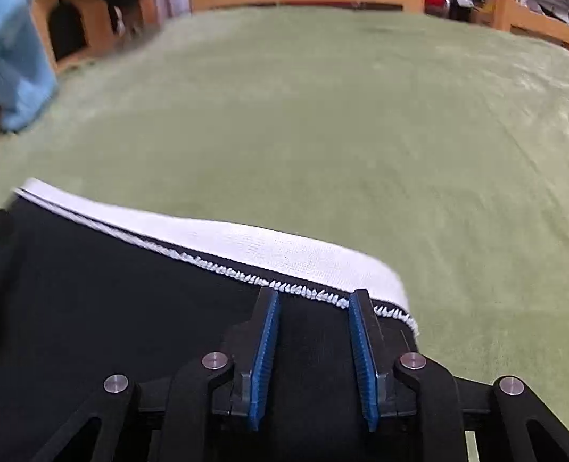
Input: So how far away from us is the surface at <369, 43> in this picture in centimetres? A rough figure will do. Answer in a sentence.
Output: In this image, the depth of the surface at <369, 43> is roughly 54 centimetres.
Input: Depth to the surface at <507, 394>, please. In centimetres, please. A rough figure will do. Answer in a sentence.
Output: The depth of the surface at <507, 394> is 6 centimetres.
Input: Guess how far the surface at <260, 174> is from the lens. In centimetres, please. A rough figure will do. Answer in a sentence.
Output: The depth at the surface at <260, 174> is 28 centimetres.
Input: At what distance from the camera does the surface at <196, 110> appear in centimetres? A rough figure will do. Answer in a sentence.
Output: The camera is separated from the surface at <196, 110> by 39 centimetres.
Input: distance from camera to the surface at <555, 232> in centimetres? A rough figure will do. Answer in a sentence.
Output: Relative to the camera, the surface at <555, 232> sits at a depth of 20 centimetres.
